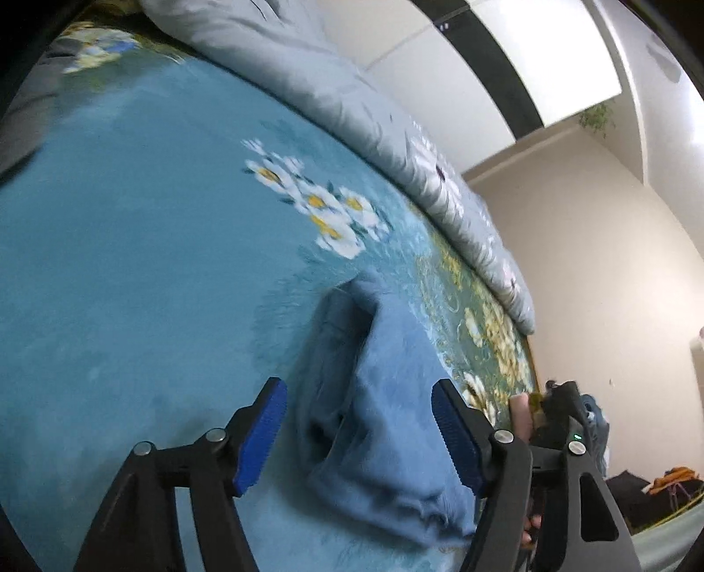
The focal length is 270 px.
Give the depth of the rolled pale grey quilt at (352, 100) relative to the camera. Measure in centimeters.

approximately 38.9cm

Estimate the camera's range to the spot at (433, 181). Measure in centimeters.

approximately 50.4cm

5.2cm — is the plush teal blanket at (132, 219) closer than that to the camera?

no

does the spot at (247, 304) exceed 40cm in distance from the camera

no

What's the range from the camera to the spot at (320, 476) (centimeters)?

approximately 13.3cm

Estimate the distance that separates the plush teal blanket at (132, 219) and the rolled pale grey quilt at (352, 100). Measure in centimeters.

approximately 44.0cm

